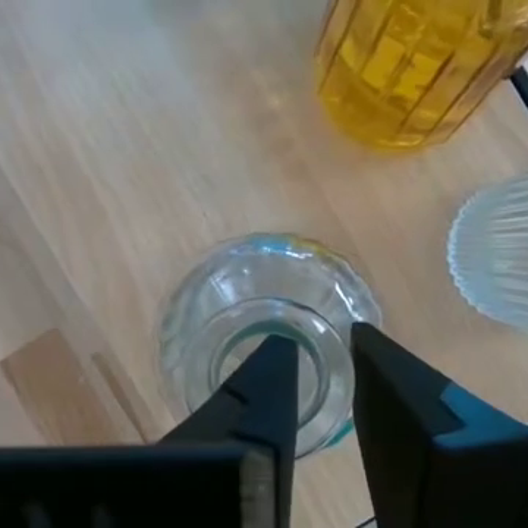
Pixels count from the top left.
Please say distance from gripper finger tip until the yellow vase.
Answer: Approx. 7.6 cm
